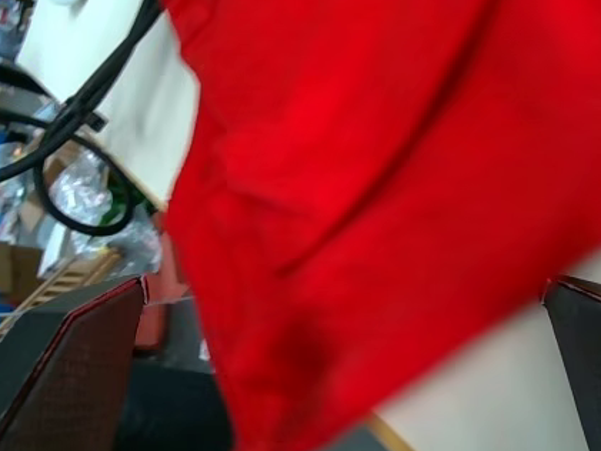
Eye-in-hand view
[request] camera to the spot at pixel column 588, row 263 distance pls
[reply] 9.3 cm
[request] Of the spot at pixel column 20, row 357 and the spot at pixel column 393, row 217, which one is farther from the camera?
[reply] the spot at pixel column 393, row 217
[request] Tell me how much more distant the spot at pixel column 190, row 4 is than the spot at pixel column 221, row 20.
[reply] 3.0 cm
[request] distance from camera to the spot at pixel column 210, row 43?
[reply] 20.0 cm
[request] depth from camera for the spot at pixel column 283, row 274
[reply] 13.9 cm
